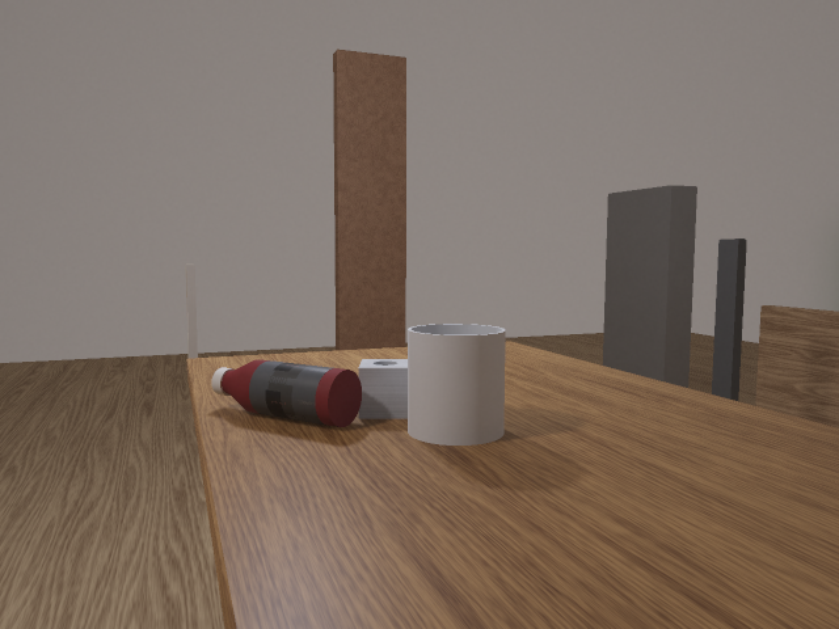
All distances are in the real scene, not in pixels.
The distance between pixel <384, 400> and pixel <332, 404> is 7.0 cm.
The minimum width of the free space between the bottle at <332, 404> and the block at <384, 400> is 0.5 cm.
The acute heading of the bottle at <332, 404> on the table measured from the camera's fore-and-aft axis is 60 degrees.
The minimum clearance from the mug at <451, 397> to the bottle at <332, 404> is 5.5 cm.
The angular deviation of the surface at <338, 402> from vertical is 0 degrees.
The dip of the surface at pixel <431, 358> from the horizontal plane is 90 degrees.
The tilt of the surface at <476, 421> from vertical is 0 degrees.
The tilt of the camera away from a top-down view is 84 degrees.
